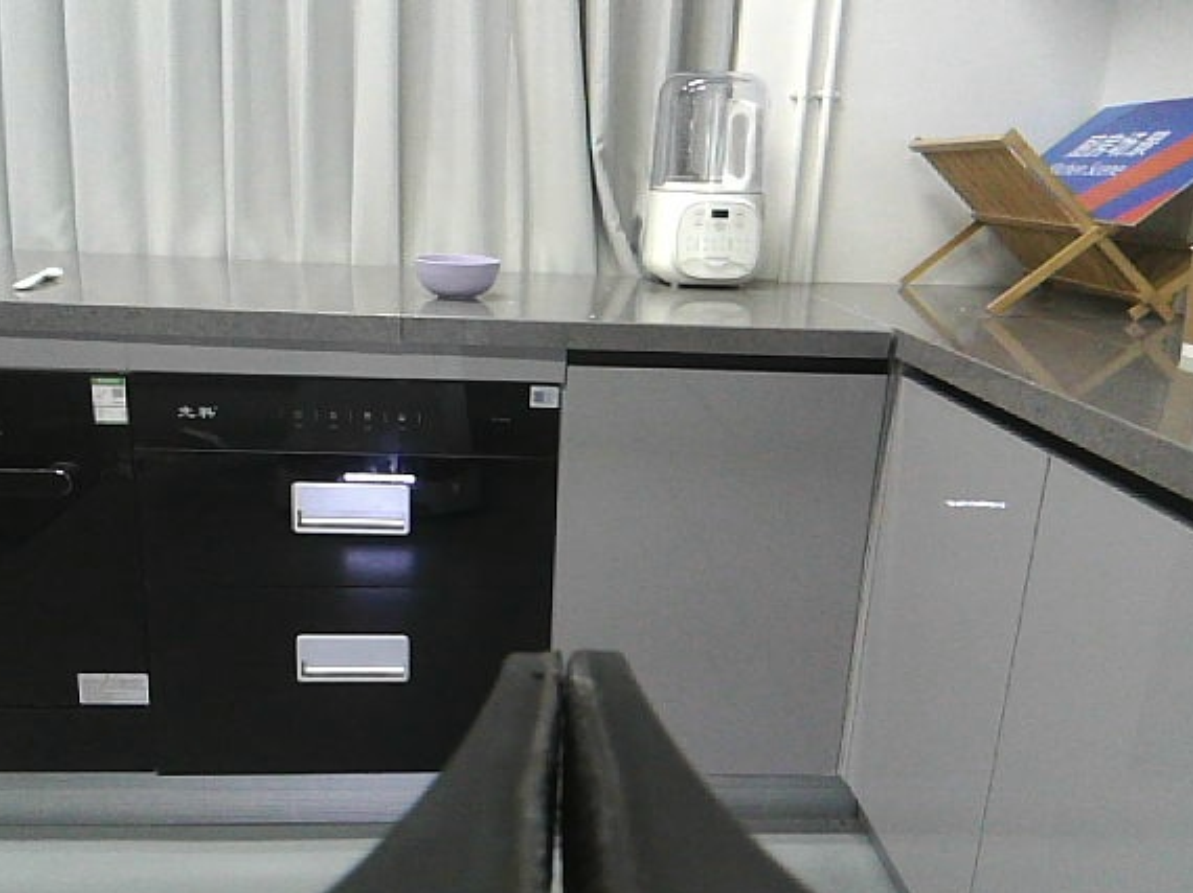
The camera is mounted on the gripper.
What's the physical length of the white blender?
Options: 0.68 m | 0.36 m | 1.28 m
0.36 m

